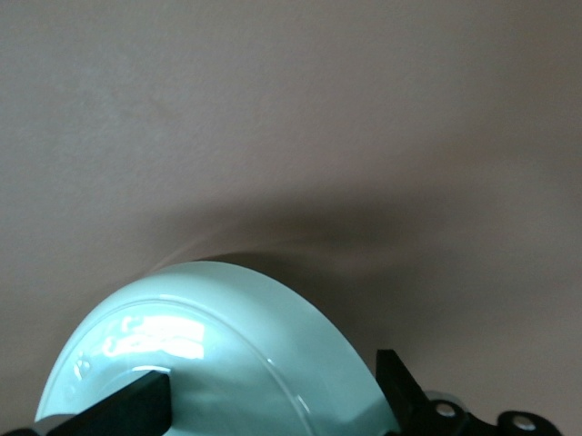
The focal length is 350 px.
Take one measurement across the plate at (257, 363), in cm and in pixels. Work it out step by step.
Actual size ~ 12.4 cm
Edge pixels: (63, 348), (353, 348)
Apparent size = 353 - 63 = 290 px
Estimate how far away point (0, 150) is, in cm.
16.0
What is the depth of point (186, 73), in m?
0.170
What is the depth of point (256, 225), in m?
0.191
